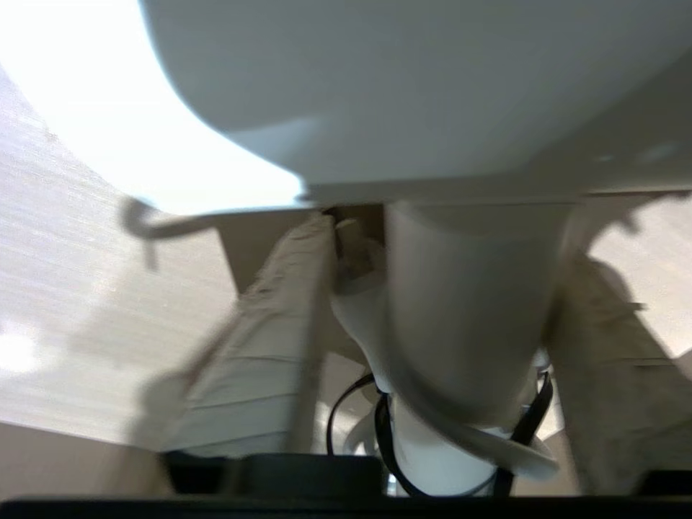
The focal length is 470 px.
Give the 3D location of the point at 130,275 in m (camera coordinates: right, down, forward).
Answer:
(-0.065, 0.005, 0.148)

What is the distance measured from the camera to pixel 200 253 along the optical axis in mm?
141

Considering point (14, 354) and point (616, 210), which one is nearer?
point (616, 210)

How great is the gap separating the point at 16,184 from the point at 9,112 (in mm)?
20

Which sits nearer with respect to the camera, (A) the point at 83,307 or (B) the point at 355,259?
(B) the point at 355,259

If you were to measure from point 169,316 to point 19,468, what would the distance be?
11.0cm

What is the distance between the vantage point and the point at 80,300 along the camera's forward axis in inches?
6.15

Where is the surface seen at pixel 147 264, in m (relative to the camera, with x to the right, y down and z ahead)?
(-0.059, 0.002, 0.145)

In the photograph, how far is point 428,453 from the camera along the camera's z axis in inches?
4.31

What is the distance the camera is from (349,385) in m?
0.179

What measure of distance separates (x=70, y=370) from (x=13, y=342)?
0.021 meters

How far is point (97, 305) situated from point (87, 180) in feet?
0.160

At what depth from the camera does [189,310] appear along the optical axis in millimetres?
159

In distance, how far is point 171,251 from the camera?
0.141 meters

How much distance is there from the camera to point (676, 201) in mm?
125

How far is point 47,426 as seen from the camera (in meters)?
0.212

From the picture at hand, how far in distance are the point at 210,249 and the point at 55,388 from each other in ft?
0.340

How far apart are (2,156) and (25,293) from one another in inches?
2.01

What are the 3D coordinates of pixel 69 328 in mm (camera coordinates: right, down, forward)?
(-93, 23, 165)

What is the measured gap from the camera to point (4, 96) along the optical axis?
111 millimetres

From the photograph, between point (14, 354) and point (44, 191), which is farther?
point (14, 354)
